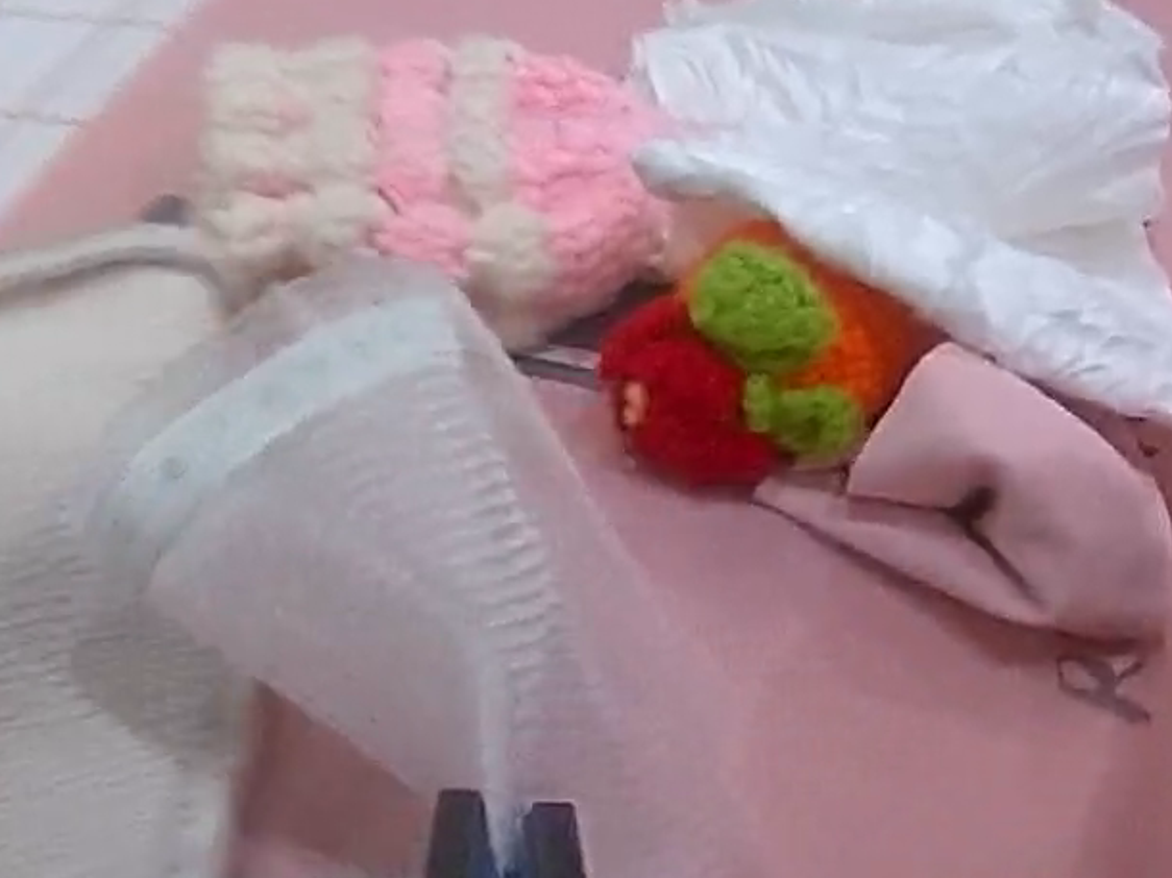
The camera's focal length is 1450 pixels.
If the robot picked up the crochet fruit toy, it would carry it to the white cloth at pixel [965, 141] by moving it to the right in the frame.
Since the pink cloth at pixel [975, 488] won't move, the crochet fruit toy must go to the right in the image to meet it.
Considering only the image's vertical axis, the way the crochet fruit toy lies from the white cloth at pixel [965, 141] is down.
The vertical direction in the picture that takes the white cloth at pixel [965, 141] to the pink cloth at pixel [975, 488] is down.
